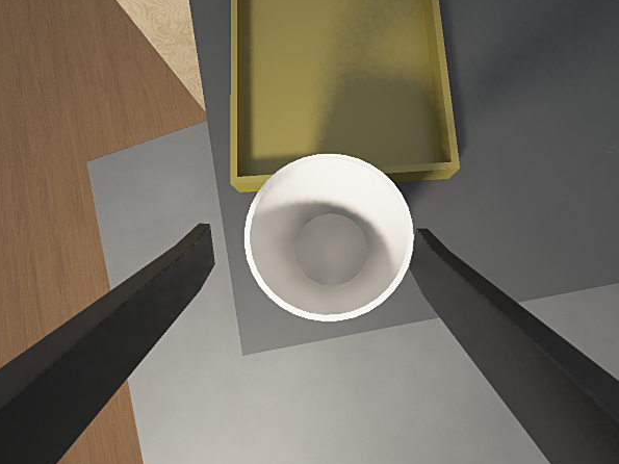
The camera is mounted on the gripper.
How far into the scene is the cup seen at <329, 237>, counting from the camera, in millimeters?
Around 255 mm.
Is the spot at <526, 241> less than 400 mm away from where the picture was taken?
Yep.
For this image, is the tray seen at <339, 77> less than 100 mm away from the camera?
Nope.
